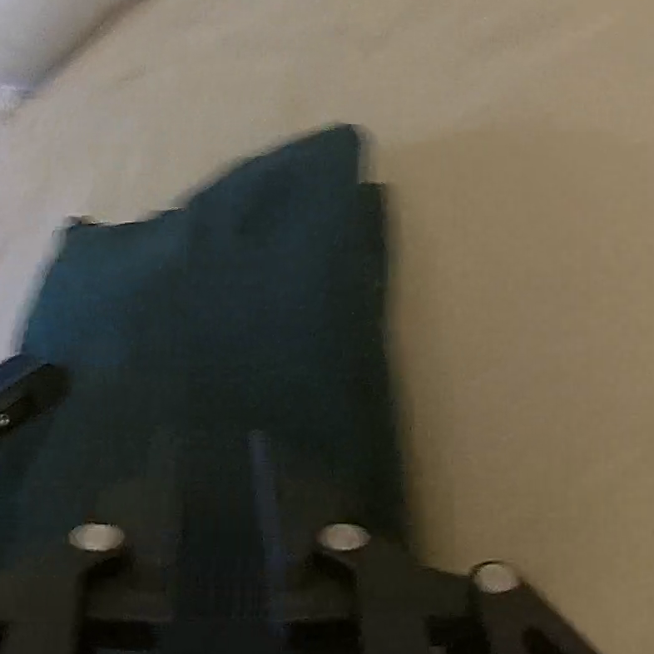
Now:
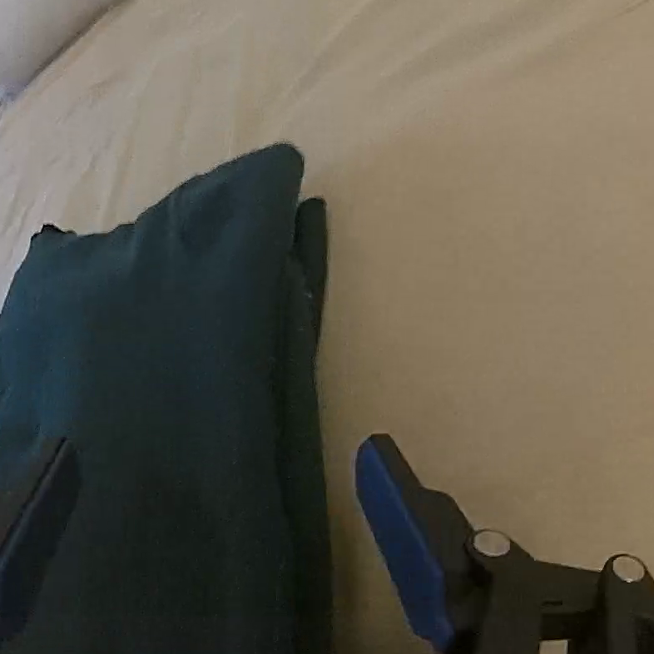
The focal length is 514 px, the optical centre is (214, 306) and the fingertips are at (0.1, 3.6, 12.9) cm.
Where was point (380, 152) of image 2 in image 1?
[435, 137]
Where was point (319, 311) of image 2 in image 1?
[381, 298]
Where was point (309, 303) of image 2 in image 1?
[377, 293]
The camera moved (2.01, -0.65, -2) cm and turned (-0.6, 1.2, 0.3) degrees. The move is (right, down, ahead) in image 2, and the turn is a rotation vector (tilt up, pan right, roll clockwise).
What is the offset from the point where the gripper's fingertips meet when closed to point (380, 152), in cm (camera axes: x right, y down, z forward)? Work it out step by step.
Same point in image 1: (435, 137)
Lens distortion: too large to triangulate
Estimated depth ~ 25.7 cm
Right of the camera ~ 8.9 cm
Down from the camera ~ -8.2 cm
From the fingertips = (right, down, depth) - fingertips = (8.9, -8.2, 25.7) - (0.1, 3.6, 12.9) = (8.8, -11.8, 12.8) cm
Between the fingers? no
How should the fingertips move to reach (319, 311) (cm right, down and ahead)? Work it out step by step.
Same point in image 1: (381, 298)
Lens distortion: too large to triangulate
Estimated depth ~ 22.5 cm
Right of the camera = (x - centre x) * depth / focal length = (319 - 214) * 22.5 / 514 = 4.6 cm
Down from the camera = (y - centre y) * depth / focal length = (311 - 306) * 22.5 / 514 = 0.2 cm
From the fingertips = (right, down, depth) - fingertips = (4.6, 0.2, 22.5) - (0.1, 3.6, 12.9) = (4.5, -3.4, 9.6) cm
Between the fingers? no
